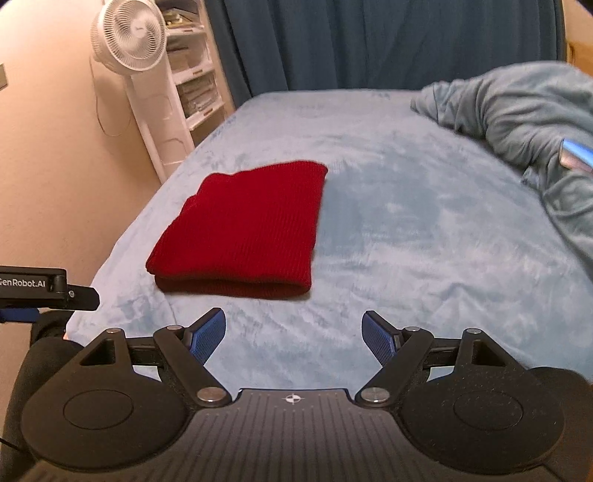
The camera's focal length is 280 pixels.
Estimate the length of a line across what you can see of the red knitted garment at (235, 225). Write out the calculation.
True size ≈ 23.4 cm
Edges: (172, 221), (316, 231)
Size in pixels = √((316 − 172)² + (231 − 221)²) = 144 px
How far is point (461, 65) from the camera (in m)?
1.022
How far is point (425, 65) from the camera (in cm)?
108.8
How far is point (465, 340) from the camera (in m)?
0.078
